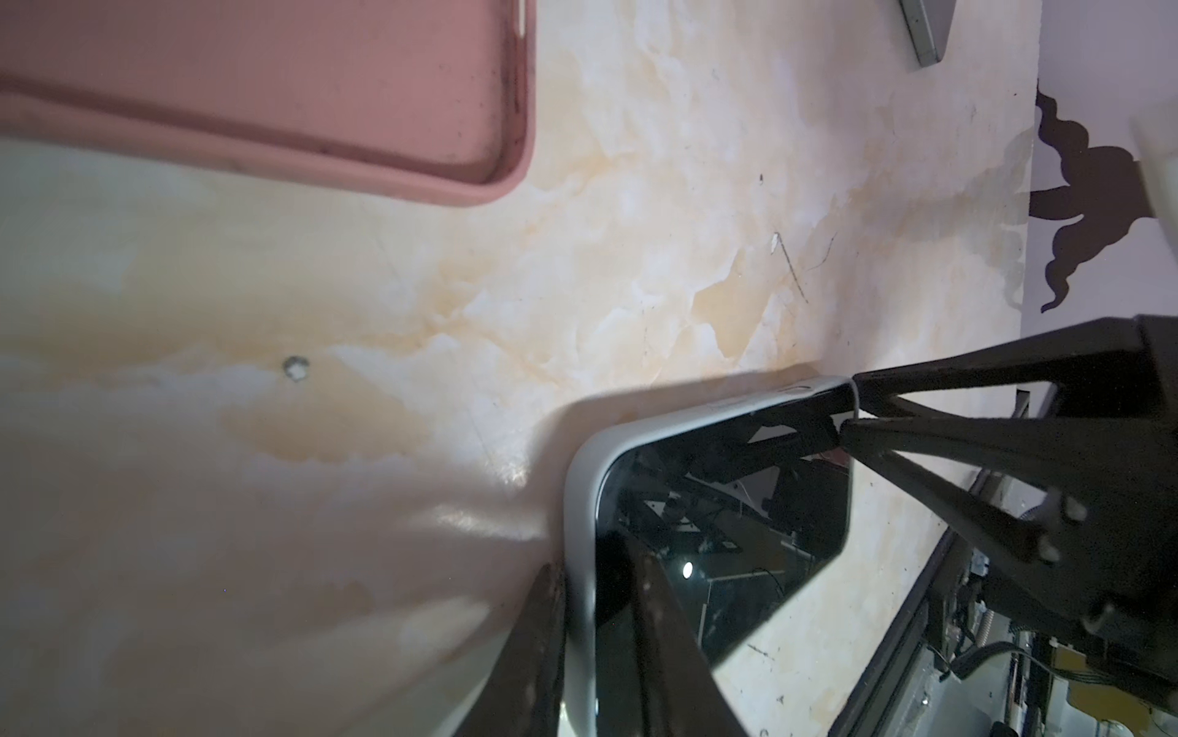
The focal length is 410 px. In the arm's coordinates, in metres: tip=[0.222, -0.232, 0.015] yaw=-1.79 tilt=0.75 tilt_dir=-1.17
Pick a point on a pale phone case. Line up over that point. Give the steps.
Pale phone case: at (577, 511)
Spot straight below the gripper: (593, 589)
Gap right in the picture ~ -0.005 m
Gap up in the picture ~ 0.019 m
Picture right, in the arm's axes = (cos(yaw), sin(yaw)) = (cos(-1.79), sin(-1.79)) = (-0.217, -0.976)
Picture up, in the arm's axes = (-sin(yaw), cos(yaw)) = (0.976, -0.217)
Move = gap right * picture right + gap up * picture up = -0.005 * (-0.217, -0.976) + 0.019 * (0.976, -0.217) = (0.020, 0.001) m
Goal = tip + move = (0.222, -0.232) + (0.020, 0.001) = (0.242, -0.231) m
Distance to move = sqrt(0.020**2 + 0.001**2) = 0.02002 m
Lined up to begin with (within 0.02 m)? 0.02002 >= 0.02, so no
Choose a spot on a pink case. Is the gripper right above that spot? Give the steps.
Pink case: at (287, 83)
Spot straight below the gripper: (593, 589)
Gap right in the picture ~ -0.052 m
Gap up in the picture ~ 0.091 m
Picture right, in the arm's axes = (cos(yaw), sin(yaw)) = (cos(-1.79), sin(-1.79)) = (-0.217, -0.976)
Picture up, in the arm's axes = (-sin(yaw), cos(yaw)) = (0.976, -0.217)
Move = gap right * picture right + gap up * picture up = -0.052 * (-0.217, -0.976) + 0.091 * (0.976, -0.217) = (0.100, 0.031) m
Goal = tip + move = (0.222, -0.232) + (0.100, 0.031) = (0.322, -0.201) m
Distance to move = sqrt(0.100**2 + 0.031**2) = 0.105 m
Lined up (within 0.02 m)? 0.105 >= 0.02, so no
